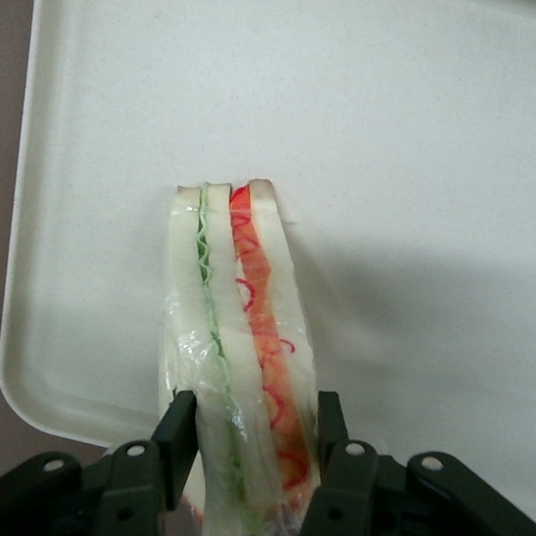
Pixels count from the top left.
How much approach distance remains between the fingertips and the flat cream rectangular tray at (469, 168)? Report lengths in centimetres. Leave out the unit.
5.7
Going by the picture from the wrist, should the gripper shift up or shift down to point at the flat cream rectangular tray at (469, 168)?
up
Where does the flat cream rectangular tray at (469, 168) sit laterally compared with the fingertips? Report lengths in centimetres.
right by 9.6
